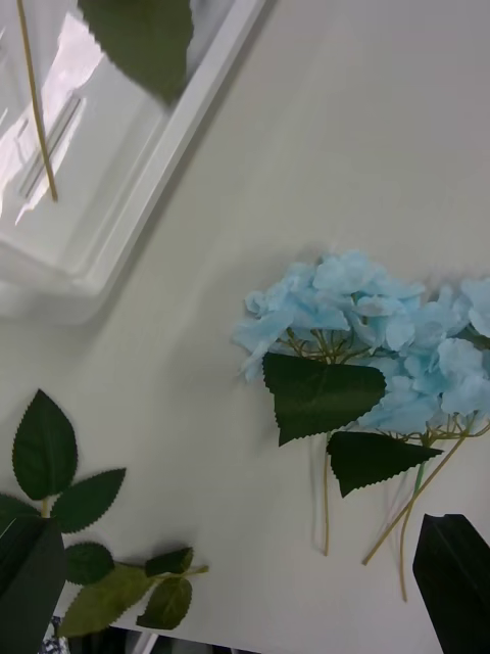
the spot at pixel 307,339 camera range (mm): 310
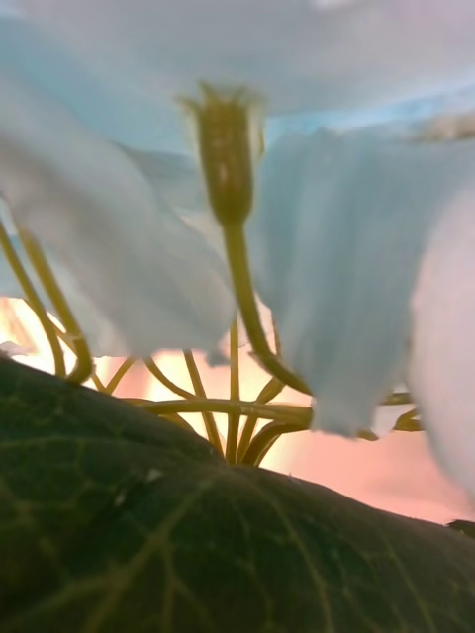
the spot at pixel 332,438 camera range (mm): 229
